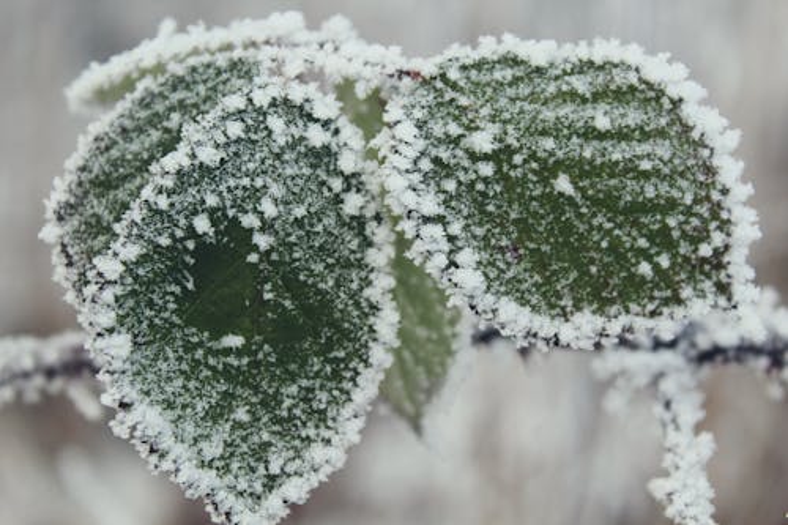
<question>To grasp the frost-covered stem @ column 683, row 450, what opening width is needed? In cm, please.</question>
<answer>0.6 cm.</answer>
